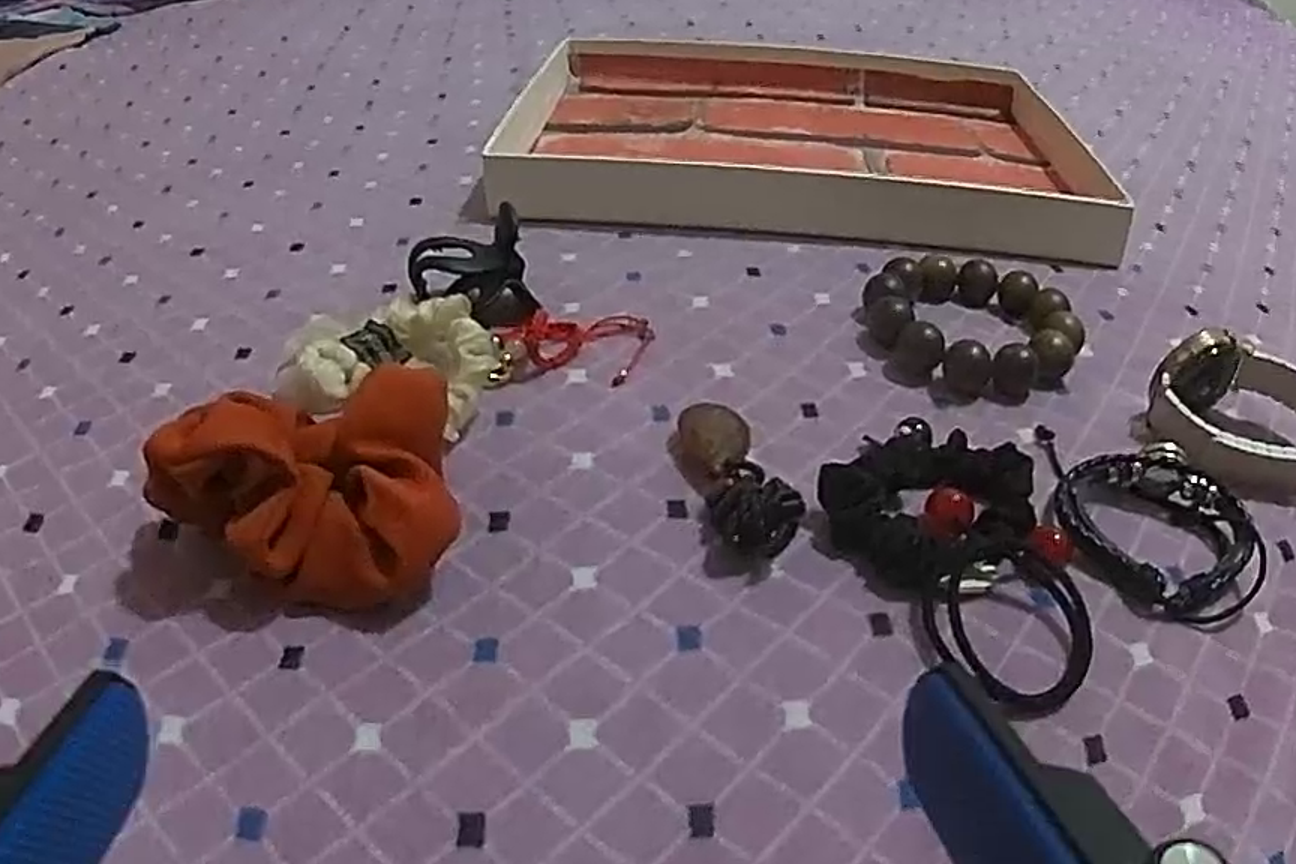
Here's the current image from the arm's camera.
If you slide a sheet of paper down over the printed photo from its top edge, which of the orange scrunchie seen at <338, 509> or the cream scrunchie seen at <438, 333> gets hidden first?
the cream scrunchie
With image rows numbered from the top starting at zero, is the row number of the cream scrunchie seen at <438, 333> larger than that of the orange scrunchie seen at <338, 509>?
no
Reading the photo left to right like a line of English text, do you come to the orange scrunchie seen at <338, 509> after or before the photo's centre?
before
